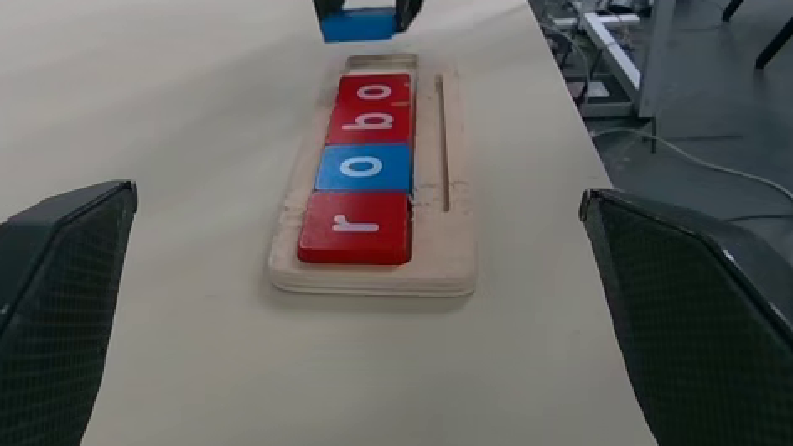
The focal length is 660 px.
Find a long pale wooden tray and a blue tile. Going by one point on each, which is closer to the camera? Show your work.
Long pale wooden tray: pixel (440, 270), depth ~ 18.4 cm
Blue tile: pixel (376, 166), depth ~ 22.5 cm
Depths: 18.4 < 22.5
Closer to the camera: long pale wooden tray
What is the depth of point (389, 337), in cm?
17.4
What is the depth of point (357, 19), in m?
0.32
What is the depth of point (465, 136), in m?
0.26
